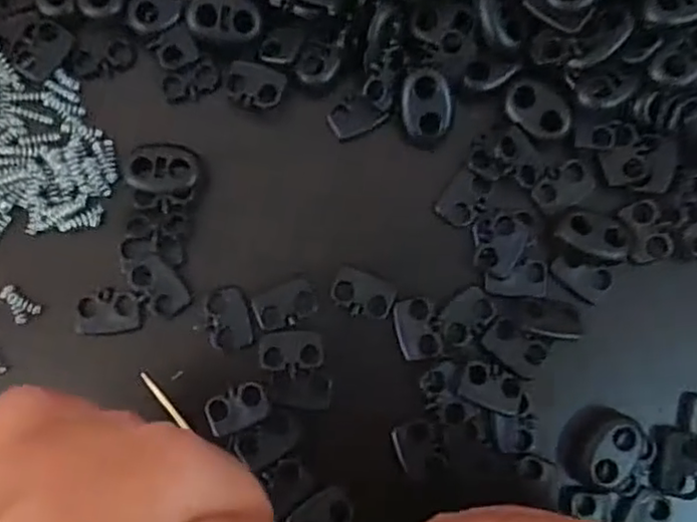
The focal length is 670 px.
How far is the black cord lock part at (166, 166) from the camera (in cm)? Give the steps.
Edges: (124, 169), (200, 169)
Actual span ≈ 2.1 cm
Apparent span = 200 − 124 = 76 px
Distance from the camera = focal length × actual span ÷ apparent span = 670 × 2.1 ÷ 76 = 18.5 cm
